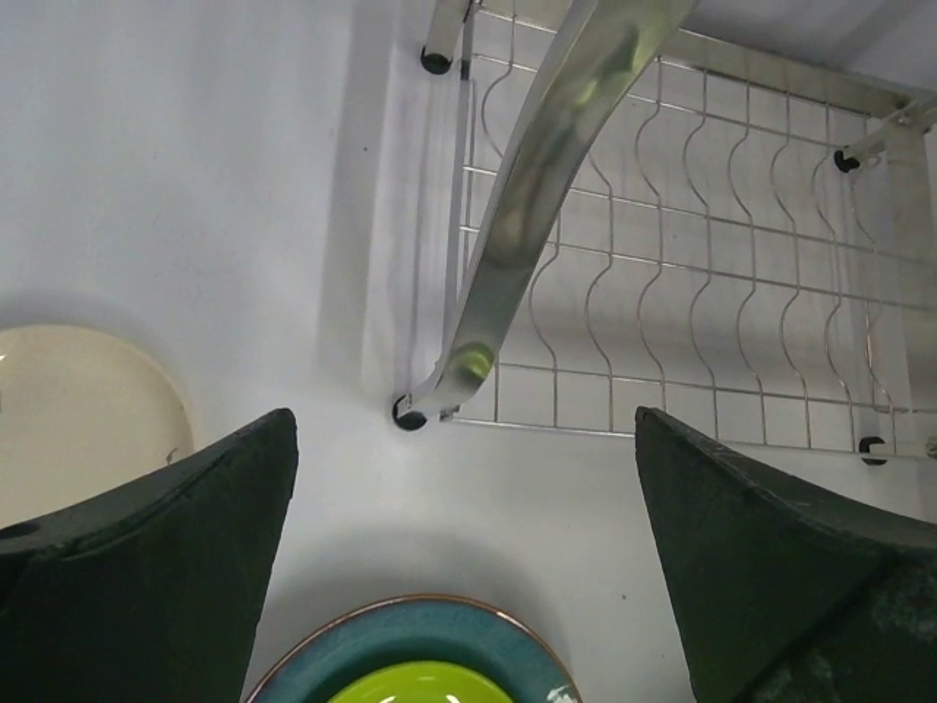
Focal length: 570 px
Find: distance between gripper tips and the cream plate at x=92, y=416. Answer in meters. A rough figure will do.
Close to 0.27 m.
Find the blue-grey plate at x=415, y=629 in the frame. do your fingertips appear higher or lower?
The fingertips are higher in the frame.
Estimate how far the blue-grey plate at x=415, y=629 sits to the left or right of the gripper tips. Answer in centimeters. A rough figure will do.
Best guess: 3 cm left.
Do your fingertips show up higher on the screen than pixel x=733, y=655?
Yes.
